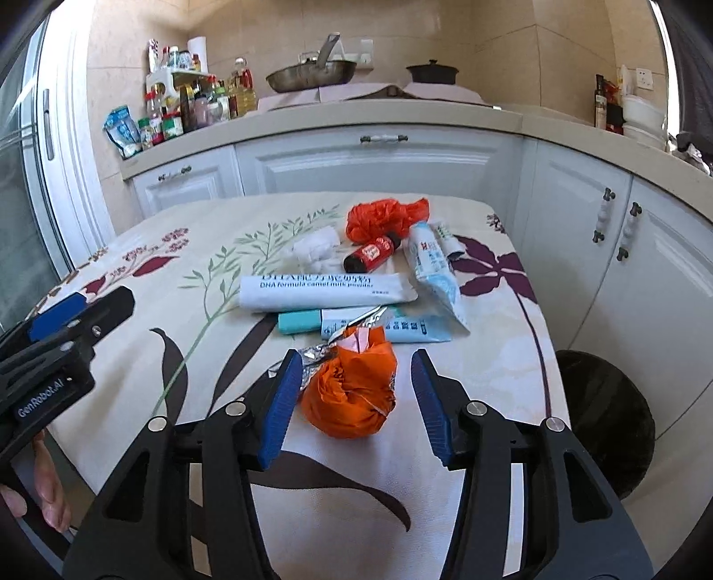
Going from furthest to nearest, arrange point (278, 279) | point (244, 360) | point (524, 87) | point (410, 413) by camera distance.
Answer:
point (524, 87) → point (278, 279) → point (244, 360) → point (410, 413)

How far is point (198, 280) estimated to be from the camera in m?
0.26

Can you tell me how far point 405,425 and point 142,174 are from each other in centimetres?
93.6

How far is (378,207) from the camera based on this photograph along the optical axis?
0.900ft

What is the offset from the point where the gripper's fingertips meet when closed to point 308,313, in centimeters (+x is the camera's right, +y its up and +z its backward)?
(-3.6, 1.8, -6.4)

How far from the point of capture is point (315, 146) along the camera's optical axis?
0.63 metres

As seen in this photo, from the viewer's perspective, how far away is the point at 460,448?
0.06 m

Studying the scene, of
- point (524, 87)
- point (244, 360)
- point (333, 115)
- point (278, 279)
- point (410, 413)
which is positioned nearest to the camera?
point (410, 413)

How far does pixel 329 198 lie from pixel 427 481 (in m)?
0.43

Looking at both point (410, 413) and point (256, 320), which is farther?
point (256, 320)

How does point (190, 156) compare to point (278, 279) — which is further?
point (190, 156)

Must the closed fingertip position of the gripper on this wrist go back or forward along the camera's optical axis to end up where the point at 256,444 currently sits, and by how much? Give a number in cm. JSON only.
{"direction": "back", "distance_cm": 6.4}

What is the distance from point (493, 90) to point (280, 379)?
50.44 inches

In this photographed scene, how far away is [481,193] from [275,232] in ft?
2.07

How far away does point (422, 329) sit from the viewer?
181 millimetres

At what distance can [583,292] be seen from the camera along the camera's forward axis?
0.48m

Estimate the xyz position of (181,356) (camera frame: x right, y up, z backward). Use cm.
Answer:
(-13.6, -5.3, -17.6)

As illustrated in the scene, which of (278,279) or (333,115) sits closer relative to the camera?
(278,279)

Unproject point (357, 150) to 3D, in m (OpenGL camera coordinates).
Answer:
(-0.002, 0.351, -0.644)

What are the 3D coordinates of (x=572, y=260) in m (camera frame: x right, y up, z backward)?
(0.514, 0.066, -0.509)

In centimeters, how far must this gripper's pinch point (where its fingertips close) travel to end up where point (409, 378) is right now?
4.4

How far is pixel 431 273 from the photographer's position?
0.20 metres

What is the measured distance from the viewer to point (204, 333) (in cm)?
19.6

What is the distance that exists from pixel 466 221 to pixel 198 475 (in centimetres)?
38.8

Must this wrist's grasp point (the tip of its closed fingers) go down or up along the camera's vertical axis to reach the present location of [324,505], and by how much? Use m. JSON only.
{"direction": "down", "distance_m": 0.064}

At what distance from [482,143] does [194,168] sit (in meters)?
0.80

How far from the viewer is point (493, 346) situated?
168mm
